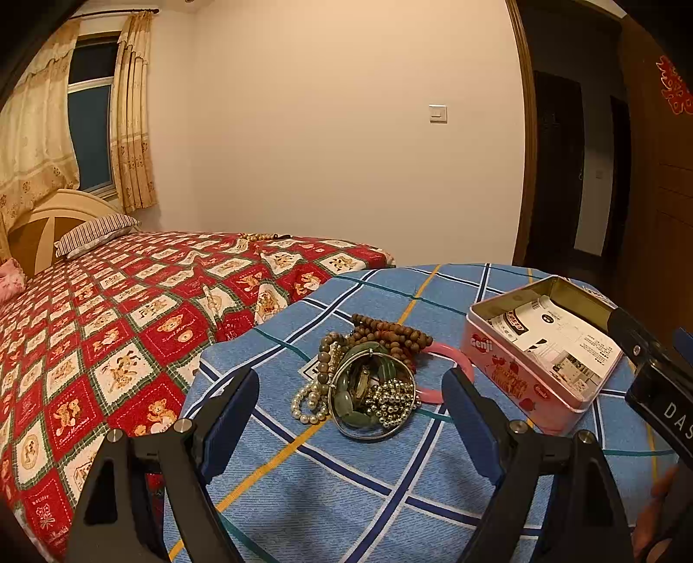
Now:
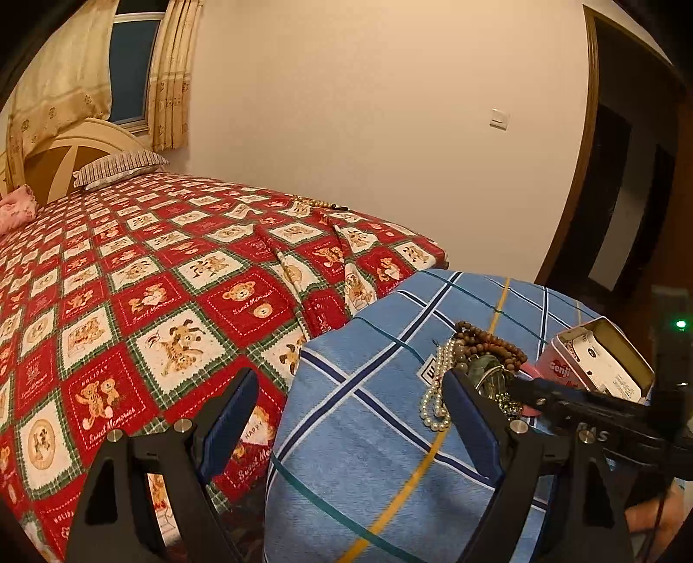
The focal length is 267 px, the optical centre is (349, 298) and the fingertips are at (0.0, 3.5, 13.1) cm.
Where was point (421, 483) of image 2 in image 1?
[273, 472]
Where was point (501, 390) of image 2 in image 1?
[391, 376]
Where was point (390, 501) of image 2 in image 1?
[238, 484]
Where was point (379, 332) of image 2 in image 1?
[267, 338]
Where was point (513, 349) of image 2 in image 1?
[405, 332]
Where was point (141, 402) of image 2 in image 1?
[93, 413]
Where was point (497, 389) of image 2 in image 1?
[386, 376]
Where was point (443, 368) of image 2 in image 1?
[326, 363]
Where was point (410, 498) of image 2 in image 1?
[257, 484]
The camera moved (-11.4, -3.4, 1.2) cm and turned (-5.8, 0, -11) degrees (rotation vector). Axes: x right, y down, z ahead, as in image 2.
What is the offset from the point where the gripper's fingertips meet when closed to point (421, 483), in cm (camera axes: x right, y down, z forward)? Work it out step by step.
In image 1: (273, 472)
Lens distortion: too large to triangulate
Depth ≈ 13.8 cm
Right of the camera ≈ 4.7 cm
Down from the camera ≈ 12.0 cm
From the fingertips = (right, down, depth) − fingertips = (4.7, 12.0, 13.8) − (0.0, 3.5, 13.1) = (4.7, 8.5, 0.7) cm
Between the fingers? no
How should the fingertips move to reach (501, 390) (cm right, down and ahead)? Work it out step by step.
In image 1: (391, 376)
Lens distortion: too large to triangulate
Depth ≈ 19.2 cm
Right of the camera ≈ 13.1 cm
Down from the camera ≈ 7.8 cm
From the fingertips = (right, down, depth) − fingertips = (13.1, 7.8, 19.2) − (0.0, 3.5, 13.1) = (13.1, 4.3, 6.1) cm
Between the fingers? no
